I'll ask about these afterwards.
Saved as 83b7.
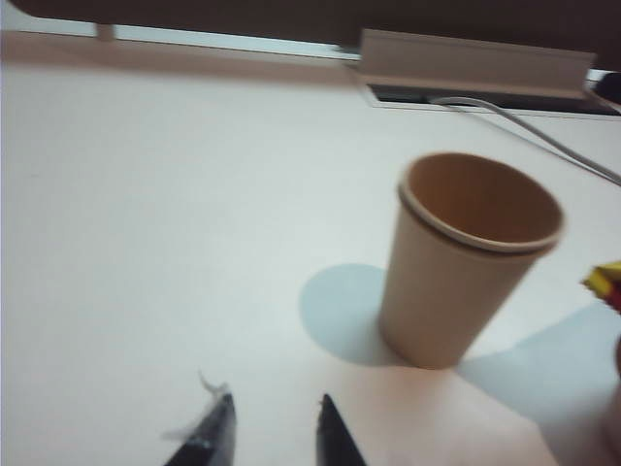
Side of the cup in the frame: right.
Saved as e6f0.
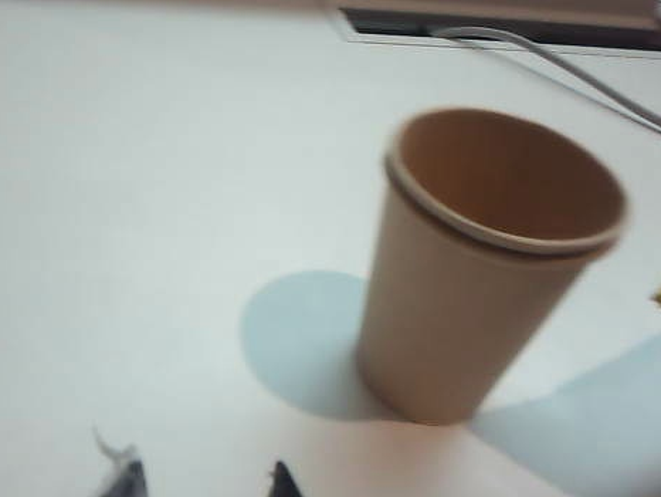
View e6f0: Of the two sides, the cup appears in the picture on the right.
